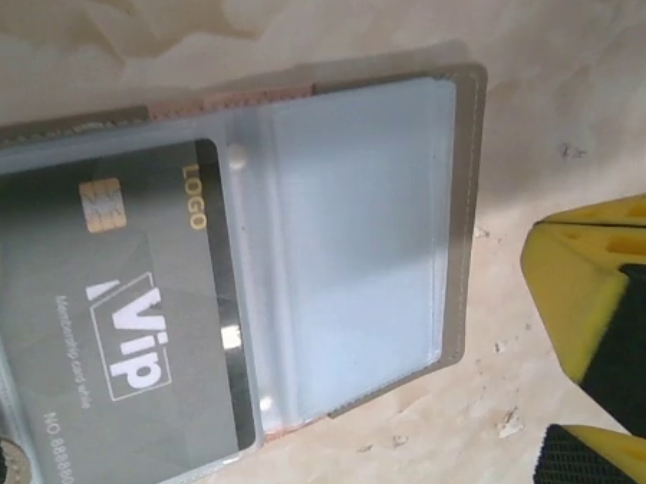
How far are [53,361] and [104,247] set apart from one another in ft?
0.092

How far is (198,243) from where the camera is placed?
13.5 centimetres

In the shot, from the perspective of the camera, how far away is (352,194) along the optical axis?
15.7 centimetres

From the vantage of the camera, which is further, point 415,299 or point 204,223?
point 415,299

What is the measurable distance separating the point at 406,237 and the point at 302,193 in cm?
4.1

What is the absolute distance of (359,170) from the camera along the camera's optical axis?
15.7 cm

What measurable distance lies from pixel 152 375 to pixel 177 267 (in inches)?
1.10

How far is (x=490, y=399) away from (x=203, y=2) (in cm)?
18.5

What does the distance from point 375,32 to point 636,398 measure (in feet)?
0.370

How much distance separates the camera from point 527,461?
26.3 cm

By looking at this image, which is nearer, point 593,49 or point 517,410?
point 593,49

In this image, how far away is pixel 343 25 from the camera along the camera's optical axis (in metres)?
0.151

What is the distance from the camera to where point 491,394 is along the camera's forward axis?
9.18 inches

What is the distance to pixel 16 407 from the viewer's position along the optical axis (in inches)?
4.70

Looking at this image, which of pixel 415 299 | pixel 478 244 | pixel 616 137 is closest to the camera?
pixel 415 299

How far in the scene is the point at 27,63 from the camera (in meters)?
0.111

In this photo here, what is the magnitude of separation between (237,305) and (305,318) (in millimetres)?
22

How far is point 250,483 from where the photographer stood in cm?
17.5

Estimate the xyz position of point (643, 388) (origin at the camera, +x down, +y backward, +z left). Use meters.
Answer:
(0.034, -0.137, -0.074)

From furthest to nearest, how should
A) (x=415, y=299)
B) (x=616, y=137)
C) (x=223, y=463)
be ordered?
1. (x=616, y=137)
2. (x=415, y=299)
3. (x=223, y=463)

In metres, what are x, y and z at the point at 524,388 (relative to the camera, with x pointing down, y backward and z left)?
(0.061, -0.245, -0.084)

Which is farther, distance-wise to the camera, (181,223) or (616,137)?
(616,137)

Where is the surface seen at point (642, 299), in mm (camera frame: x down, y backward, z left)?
(13, -130, -70)
